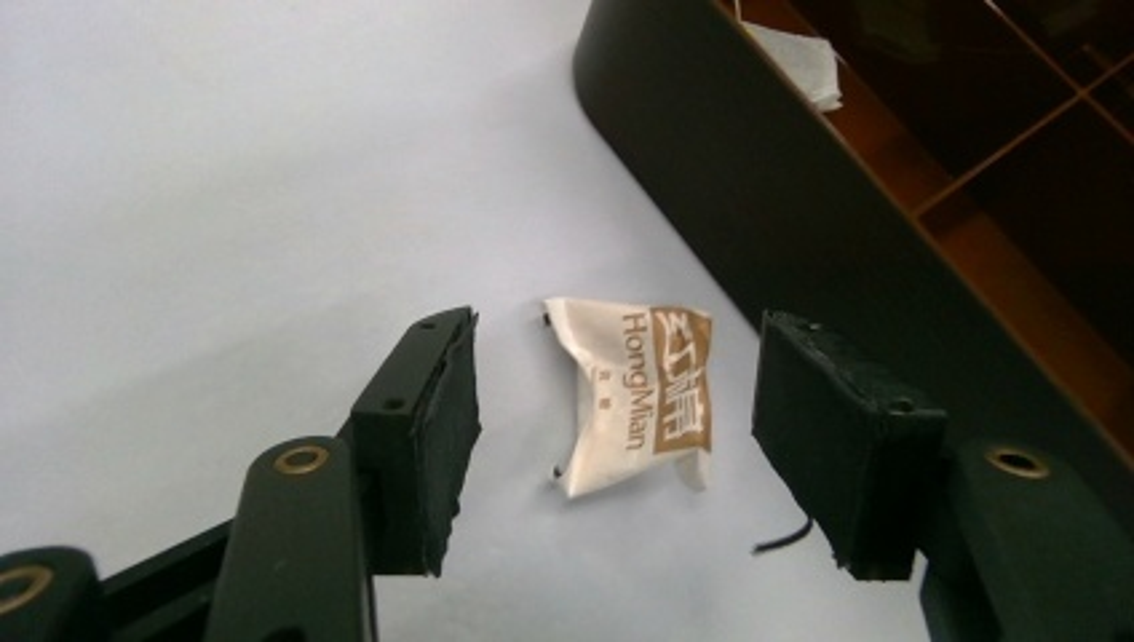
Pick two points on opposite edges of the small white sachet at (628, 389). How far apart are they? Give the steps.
Physical size ~ 4.4 cm
Opposite edges: (628, 306), (628, 477)
Size in the image = 477 - 306 = 171 px
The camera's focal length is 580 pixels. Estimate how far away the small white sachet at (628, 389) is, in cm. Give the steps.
Depth = focal length * physical size / size in the image = 580 * 4.4 / 171 = 14.9 cm
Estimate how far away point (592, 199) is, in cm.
18.1
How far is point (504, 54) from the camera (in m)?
0.20
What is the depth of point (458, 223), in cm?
16.5
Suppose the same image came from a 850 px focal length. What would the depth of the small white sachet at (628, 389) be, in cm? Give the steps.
Depth = focal length * physical size / size in the image = 850 * 4.4 / 171 = 21.9 cm
